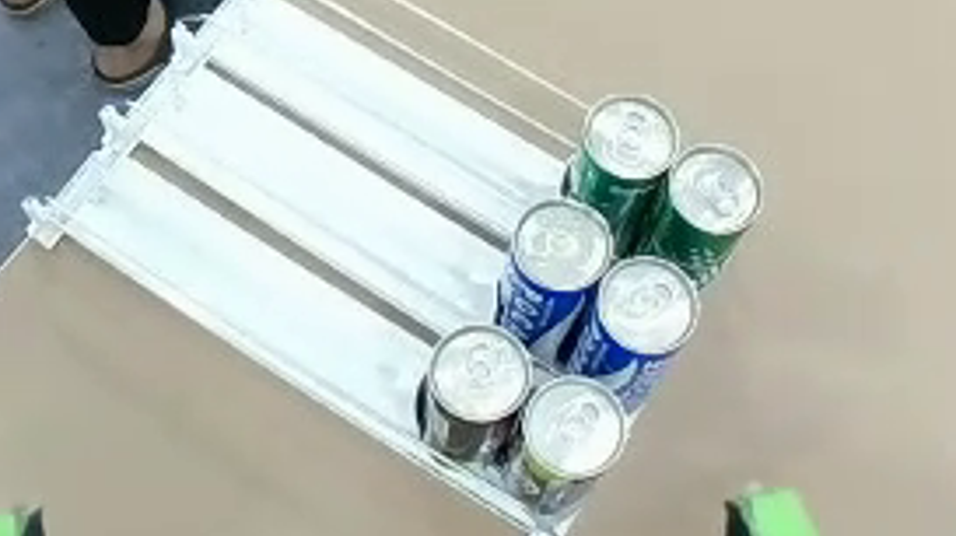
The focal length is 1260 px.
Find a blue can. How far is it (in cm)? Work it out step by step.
Location: (562, 246)
Edges: (510, 252), (589, 296)
Size in pixels = √((589 − 510)² + (296 − 252)²) = 90 px
Actual size ≈ 4.6 cm
Depth = focal length × actual size / size in pixels = 1260 × 4.6 / 90 = 64.4 cm
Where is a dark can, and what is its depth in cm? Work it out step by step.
Location: (481, 369)
Edges: (424, 374), (516, 409)
Size in pixels = √((516 − 424)² + (409 − 374)²) = 98 px
Actual size ≈ 4.9 cm
Depth = focal length × actual size / size in pixels = 1260 × 4.9 / 98 = 63.0 cm
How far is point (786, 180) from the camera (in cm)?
80.7
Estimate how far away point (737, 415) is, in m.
0.739
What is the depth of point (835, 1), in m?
0.867
